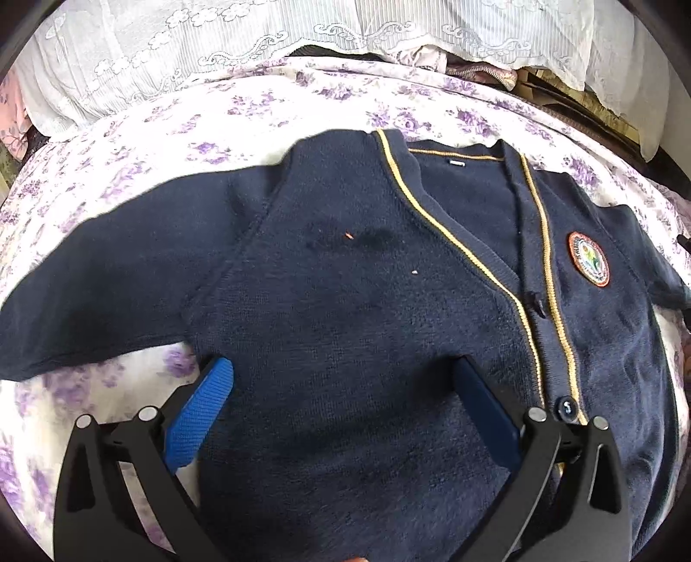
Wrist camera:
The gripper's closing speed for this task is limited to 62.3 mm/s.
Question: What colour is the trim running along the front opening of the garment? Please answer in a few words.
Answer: Yellow or gold

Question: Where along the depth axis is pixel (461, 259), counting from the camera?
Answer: That's 13.3 centimetres.

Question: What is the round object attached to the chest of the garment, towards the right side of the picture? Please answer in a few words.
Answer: An embroidered badge

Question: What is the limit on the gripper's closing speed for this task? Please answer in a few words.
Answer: 62.3 mm/s

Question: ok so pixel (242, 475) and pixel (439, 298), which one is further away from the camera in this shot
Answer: Pixel (439, 298) is more distant.

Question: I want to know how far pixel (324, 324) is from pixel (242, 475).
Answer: 7.0 centimetres or so.

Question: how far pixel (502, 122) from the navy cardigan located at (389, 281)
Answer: It comes to 26.8 centimetres.

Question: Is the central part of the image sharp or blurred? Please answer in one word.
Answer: Sharp

